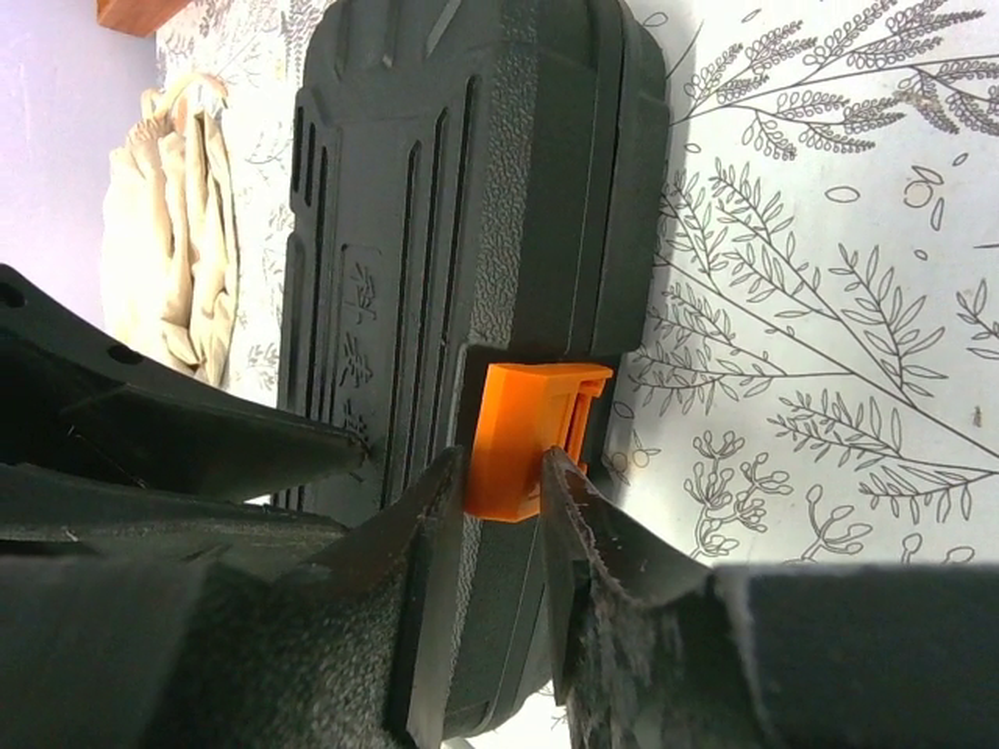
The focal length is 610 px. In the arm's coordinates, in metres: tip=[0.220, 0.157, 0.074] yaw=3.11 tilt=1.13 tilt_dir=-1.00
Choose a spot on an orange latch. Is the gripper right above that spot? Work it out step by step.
Orange latch: pixel (536, 404)
Spot straight below the gripper: (665, 436)
Gap right in the image ≈ 0.012 m, after correcting for the viewing angle (in raw pixels, the point is left of the landing spot)
Gap up in the image ≈ 0.013 m
Image right, in the arm's axes = (cos(yaw), sin(yaw)) = (cos(3.11), sin(3.11)) = (-1.000, 0.032)
Image up, in the arm's axes = (-sin(yaw), cos(yaw)) = (-0.032, -1.000)
Move = gap right × image right + gap up × image up = 0.012 × (-1.000, 0.032) + 0.013 × (-0.032, -1.000) = (-0.012, -0.013) m
Target = tip + move = (0.220, 0.157) + (-0.012, -0.013) = (0.208, 0.144) m
Distance to move = √((-0.012)² + (-0.013)²) = 0.018 m
Lined up (within 0.02 m)? 0.018 < 0.02, so yes
